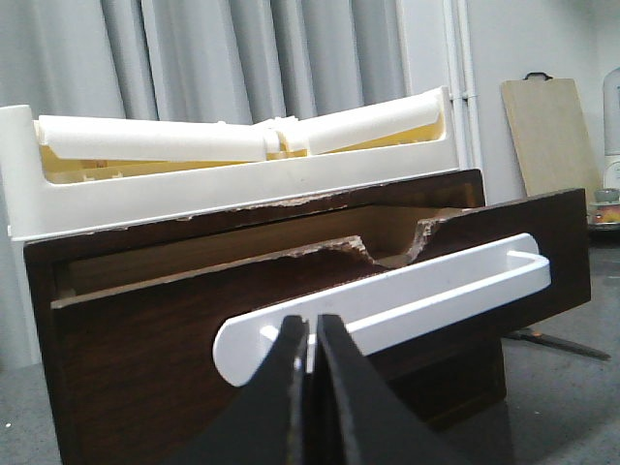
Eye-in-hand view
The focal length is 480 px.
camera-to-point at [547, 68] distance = 131.9 cm
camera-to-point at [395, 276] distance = 24.0 cm
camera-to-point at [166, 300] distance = 19.1 cm
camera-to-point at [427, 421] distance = 38.5 cm
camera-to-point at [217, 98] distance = 85.6 cm
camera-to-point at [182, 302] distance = 19.4 cm
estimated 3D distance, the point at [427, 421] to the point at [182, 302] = 27.4 cm
